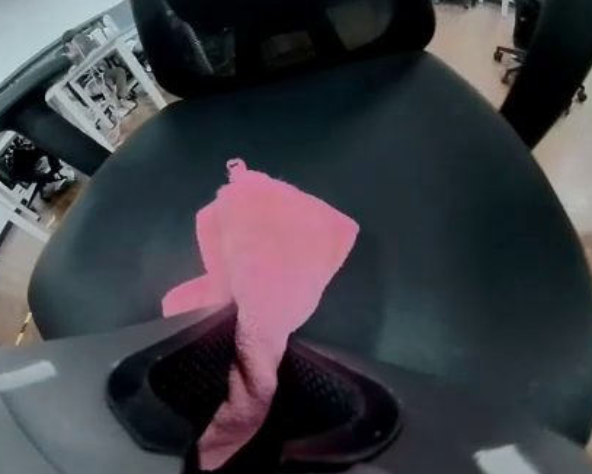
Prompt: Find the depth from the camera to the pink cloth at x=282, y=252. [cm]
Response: approximately 11.3 centimeters

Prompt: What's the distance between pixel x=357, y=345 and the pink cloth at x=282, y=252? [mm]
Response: approximately 65 millimeters

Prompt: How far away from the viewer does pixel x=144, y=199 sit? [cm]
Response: approximately 18.0 centimeters

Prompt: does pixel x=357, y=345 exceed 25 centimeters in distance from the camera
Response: no

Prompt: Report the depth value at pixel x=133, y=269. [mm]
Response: approximately 144 millimeters

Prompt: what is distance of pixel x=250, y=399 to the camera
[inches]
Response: approximately 3.9 inches

